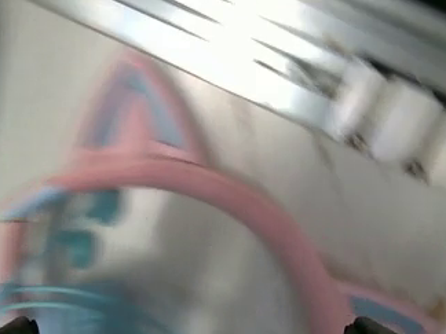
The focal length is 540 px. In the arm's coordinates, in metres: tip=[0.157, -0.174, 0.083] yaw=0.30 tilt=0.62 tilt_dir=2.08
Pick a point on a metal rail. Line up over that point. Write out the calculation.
Metal rail: at (300, 33)
Going straight down, the gripper lands at: (224, 244)
Offset right in the picture ≈ 0.032 m
Offset up in the picture ≈ 0.090 m
Picture right, in the arm's axes = (cos(yaw), sin(yaw)) = (cos(0.30), sin(0.30)) = (0.955, 0.296)
Picture up, in the arm's axes = (-sin(yaw), cos(yaw)) = (-0.296, 0.955)
Move = offset right * picture right + offset up * picture up = 0.032 * (0.955, 0.296) + 0.090 * (-0.296, 0.955) = (0.004, 0.095) m
New position = tip + move = (0.157, -0.174) + (0.004, 0.095) = (0.161, -0.079) m
Distance to move = sqrt(0.004^2 + 0.095^2) = 0.095 m
Lined up before moving (within 0.02 m)? 0.095 >= 0.02, so no
